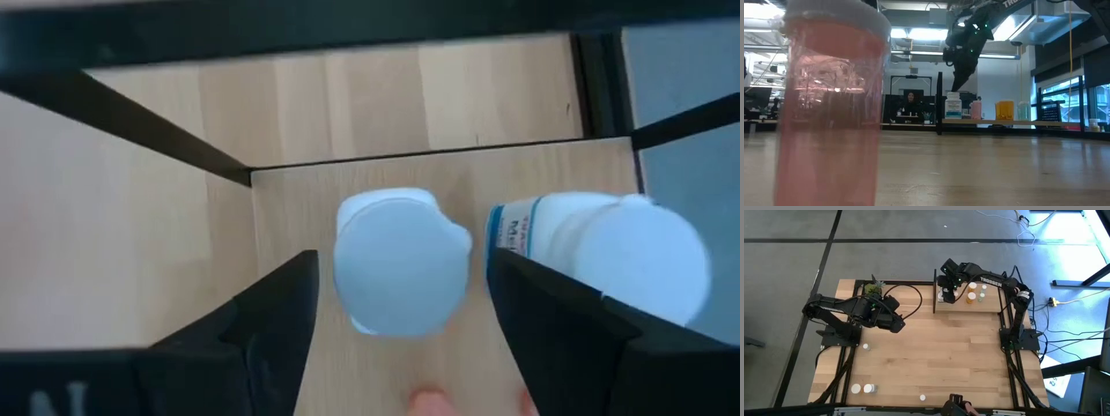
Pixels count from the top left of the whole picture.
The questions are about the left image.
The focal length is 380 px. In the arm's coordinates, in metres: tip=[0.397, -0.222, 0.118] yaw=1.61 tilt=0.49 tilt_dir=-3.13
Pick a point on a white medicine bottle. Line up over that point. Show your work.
White medicine bottle: pixel (400, 260)
Going straight down, the gripper lands at: (404, 269)
Offset right in the picture ~ -0.002 m
Offset up in the picture ~ 0.002 m
Picture right, in the arm's axes = (cos(yaw), sin(yaw)) = (cos(1.61), sin(1.61)) = (-0.039, 0.999)
Picture up, in the arm's axes = (-sin(yaw), cos(yaw)) = (-0.999, -0.039)
Move = offset right * picture right + offset up * picture up = -0.002 * (-0.039, 0.999) + 0.002 * (-0.999, -0.039) = (-0.002, -0.002) m
Target = tip + move = (0.397, -0.222) + (-0.002, -0.002) = (0.395, -0.224) m
Length of the move = sqrt((-0.002)**2 + (-0.002)**2) = 0.003 m
Lined up before the move (within 0.02 m)? 0.003 < 0.02, so yes
